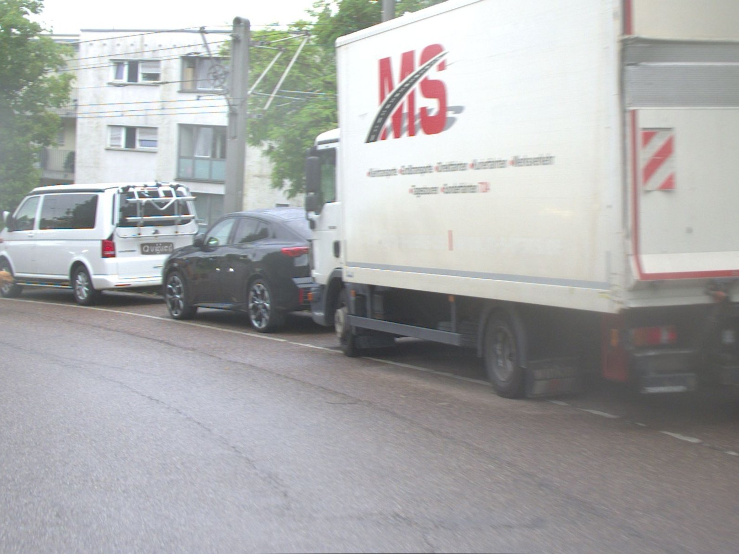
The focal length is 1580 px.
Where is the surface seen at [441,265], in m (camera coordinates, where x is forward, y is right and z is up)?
(14.21, 0.65, 0.10)

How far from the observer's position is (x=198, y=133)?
64.7 metres

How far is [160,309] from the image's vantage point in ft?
80.2

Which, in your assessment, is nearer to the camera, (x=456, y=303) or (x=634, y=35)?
(x=634, y=35)

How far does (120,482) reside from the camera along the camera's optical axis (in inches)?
375

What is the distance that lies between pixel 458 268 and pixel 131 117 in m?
53.7

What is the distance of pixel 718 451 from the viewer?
10.4 m

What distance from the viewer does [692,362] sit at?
11.1 meters

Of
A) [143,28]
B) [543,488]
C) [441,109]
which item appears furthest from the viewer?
[143,28]

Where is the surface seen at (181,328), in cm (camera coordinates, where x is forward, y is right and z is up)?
(2128, -252, -69)

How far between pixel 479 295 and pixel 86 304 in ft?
44.0

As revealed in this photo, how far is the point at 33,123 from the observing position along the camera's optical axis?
3250cm

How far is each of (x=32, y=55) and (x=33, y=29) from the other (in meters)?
0.59

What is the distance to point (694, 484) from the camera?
9.16m

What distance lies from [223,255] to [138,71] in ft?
148

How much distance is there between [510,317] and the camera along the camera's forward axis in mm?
13153

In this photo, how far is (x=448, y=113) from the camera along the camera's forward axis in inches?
546

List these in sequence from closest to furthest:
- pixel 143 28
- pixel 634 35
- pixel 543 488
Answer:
pixel 543 488 → pixel 634 35 → pixel 143 28

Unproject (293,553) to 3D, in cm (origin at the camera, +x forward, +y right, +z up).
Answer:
(758, -36, -132)

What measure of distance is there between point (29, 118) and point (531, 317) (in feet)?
69.0

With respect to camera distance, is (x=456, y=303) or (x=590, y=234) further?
(x=456, y=303)

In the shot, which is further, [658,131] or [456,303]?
[456,303]

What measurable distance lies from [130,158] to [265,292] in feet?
153
